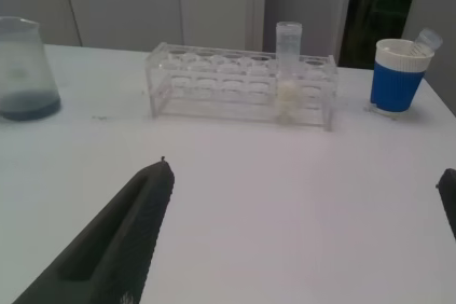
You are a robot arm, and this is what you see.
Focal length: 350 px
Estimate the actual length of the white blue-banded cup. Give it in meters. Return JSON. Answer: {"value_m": 0.106}
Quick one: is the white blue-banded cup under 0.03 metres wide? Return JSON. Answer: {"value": false}
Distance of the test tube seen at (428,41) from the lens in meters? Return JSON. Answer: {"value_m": 0.463}
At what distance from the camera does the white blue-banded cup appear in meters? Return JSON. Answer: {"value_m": 0.456}
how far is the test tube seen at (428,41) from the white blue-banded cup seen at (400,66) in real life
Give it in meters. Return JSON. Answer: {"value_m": 0.054}
